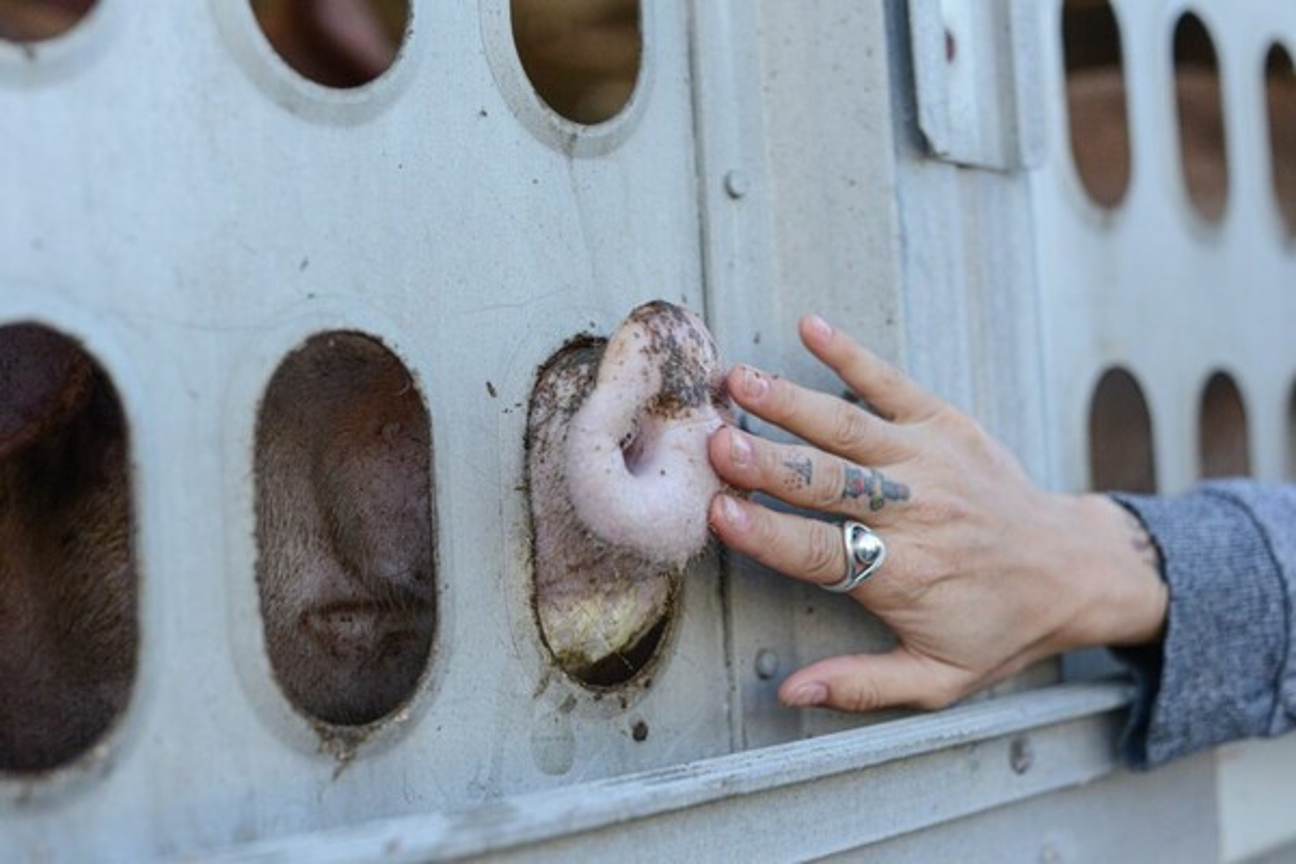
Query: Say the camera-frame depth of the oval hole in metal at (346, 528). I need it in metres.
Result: Roughly 0.911 m.
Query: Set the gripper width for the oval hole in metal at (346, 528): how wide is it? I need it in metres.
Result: 0.064 m, roughly.
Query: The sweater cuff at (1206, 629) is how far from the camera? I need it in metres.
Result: Its depth is about 1.039 m.
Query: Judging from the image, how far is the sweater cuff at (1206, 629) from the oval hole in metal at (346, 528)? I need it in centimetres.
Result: Roughly 38.1 cm.
